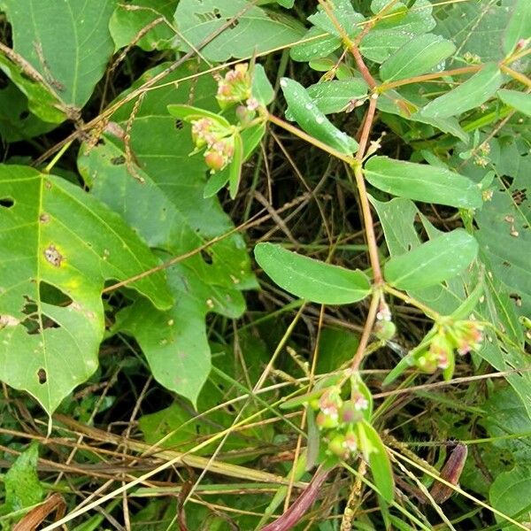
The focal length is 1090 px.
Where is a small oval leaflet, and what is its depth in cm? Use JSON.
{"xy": [311, 276], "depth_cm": 22.5}
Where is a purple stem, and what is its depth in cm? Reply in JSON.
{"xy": [300, 504], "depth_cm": 25.7}
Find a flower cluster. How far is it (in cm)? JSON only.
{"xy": [340, 420], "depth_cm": 20.8}
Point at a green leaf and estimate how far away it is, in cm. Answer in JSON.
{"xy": [173, 228], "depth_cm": 30.5}
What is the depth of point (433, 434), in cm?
32.2
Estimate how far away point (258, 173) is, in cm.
34.0
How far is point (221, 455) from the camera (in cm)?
31.6
